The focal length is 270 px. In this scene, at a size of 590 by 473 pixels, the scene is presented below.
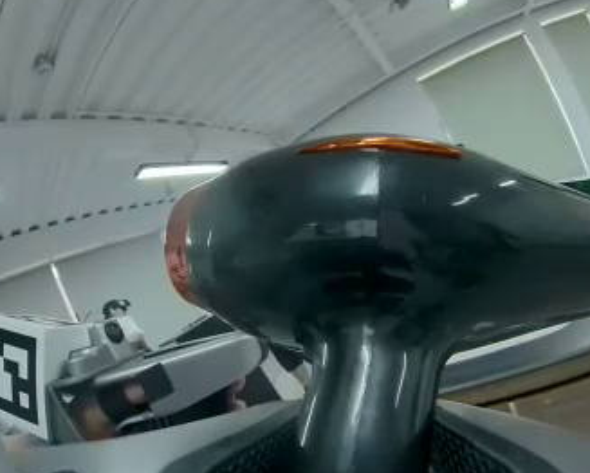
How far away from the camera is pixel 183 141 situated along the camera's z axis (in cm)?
275.5

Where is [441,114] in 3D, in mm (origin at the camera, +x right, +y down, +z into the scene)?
(1749, -1600, 2988)

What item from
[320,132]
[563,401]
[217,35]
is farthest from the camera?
[320,132]

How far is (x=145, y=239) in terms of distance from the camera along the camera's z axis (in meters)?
4.18

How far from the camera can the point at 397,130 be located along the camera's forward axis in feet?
10.73

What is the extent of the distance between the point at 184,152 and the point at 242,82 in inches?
39.75

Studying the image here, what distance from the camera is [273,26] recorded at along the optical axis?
194.4 cm

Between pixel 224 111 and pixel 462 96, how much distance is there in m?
2.78

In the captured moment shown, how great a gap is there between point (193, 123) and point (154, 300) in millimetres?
2567

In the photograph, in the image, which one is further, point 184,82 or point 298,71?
point 298,71

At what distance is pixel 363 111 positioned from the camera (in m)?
3.45

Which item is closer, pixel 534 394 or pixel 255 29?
pixel 534 394

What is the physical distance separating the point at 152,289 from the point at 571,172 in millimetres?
5899

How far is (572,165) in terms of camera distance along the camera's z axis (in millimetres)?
2176

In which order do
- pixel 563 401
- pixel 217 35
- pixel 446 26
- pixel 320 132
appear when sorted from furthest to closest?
pixel 320 132
pixel 446 26
pixel 217 35
pixel 563 401

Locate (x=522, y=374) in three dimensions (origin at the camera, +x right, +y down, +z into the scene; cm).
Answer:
(39.9, 25.0, 34.1)

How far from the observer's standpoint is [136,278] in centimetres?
391.6

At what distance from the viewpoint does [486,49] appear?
2501 millimetres

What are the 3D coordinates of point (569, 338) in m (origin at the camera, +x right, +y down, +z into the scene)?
(0.512, 0.191, 0.328)

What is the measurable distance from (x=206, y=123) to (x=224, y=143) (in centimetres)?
32.3

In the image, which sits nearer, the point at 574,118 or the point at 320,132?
the point at 574,118

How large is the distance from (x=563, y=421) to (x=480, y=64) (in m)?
3.82

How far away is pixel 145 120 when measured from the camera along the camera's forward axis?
240.5 centimetres
